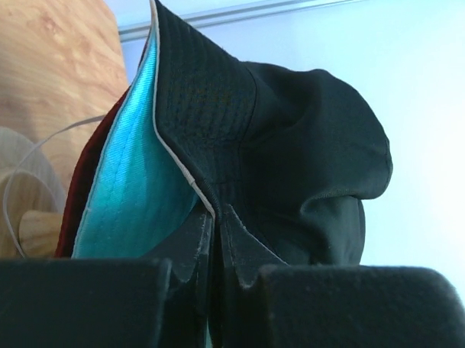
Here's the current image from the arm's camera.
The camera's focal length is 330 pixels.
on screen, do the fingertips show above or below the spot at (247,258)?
above
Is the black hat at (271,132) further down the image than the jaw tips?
no
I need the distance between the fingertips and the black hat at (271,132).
56 mm
